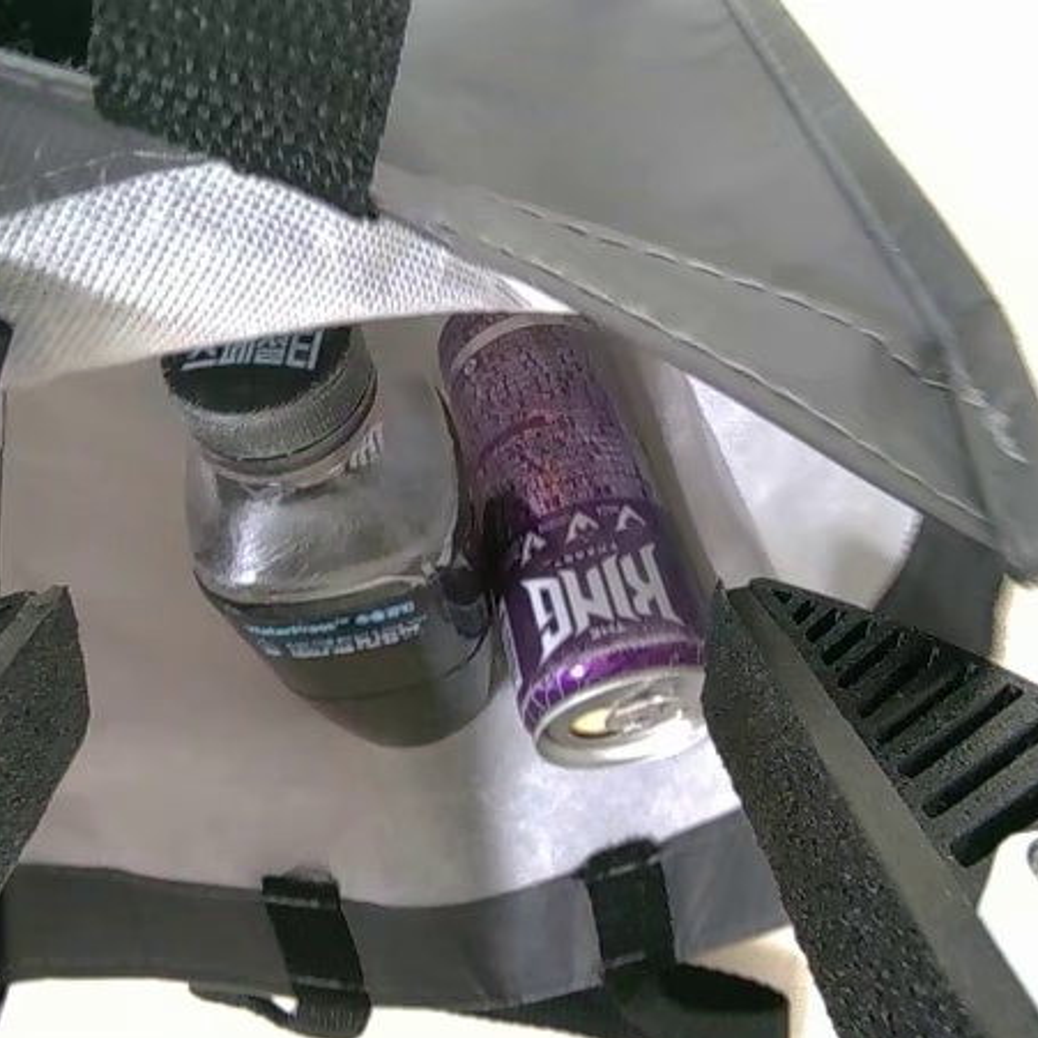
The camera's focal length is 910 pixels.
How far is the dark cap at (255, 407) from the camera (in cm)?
19.0
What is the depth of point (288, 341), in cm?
18.5
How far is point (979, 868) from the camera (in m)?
0.066
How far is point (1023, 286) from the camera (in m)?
0.296
